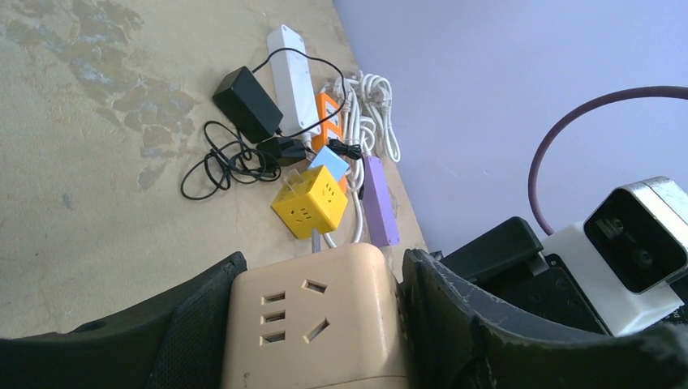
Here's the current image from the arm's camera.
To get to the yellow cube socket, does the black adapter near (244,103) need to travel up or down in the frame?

down

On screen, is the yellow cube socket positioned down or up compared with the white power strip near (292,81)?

down

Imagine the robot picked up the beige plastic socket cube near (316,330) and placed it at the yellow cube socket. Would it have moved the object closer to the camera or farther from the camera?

farther

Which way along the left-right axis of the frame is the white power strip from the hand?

left

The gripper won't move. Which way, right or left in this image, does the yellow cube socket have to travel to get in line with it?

right

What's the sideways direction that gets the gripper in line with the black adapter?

left

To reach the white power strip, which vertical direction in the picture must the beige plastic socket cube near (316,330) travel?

up

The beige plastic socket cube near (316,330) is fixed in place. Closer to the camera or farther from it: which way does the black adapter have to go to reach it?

closer

